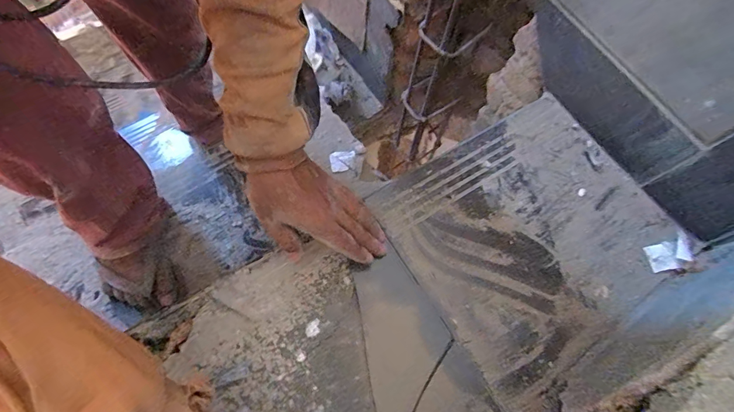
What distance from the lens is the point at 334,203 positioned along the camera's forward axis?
0.39m

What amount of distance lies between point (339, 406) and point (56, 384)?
0.804 feet

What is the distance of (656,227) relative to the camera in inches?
18.28

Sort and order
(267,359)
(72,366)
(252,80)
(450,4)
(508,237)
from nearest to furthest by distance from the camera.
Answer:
(72,366) → (252,80) → (267,359) → (508,237) → (450,4)

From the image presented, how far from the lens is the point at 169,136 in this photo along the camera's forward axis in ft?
2.97

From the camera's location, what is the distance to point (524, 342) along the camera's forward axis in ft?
1.37

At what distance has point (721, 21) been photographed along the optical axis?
16.35 inches

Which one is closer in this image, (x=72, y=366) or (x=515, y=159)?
(x=72, y=366)

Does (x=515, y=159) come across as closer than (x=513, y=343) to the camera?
No

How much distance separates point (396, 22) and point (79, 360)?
2.316 ft

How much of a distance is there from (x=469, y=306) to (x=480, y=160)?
17.8 centimetres

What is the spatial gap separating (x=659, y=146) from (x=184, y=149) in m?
0.89

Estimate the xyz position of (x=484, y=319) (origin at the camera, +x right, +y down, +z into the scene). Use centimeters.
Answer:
(12.4, 12.1, 42.4)

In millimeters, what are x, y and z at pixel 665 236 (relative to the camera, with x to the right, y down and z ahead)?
(342, 35, 458)

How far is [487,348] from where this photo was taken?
41.5 centimetres

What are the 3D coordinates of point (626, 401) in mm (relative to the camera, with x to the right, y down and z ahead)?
(185, 140, 285)

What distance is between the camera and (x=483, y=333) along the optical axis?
0.42m

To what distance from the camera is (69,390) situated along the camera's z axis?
22.7 centimetres

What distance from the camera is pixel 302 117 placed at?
0.35 metres

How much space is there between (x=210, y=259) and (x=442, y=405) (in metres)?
0.41

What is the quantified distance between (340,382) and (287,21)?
0.34 m

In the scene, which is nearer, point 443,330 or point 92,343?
point 92,343

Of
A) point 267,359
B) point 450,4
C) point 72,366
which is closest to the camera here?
point 72,366
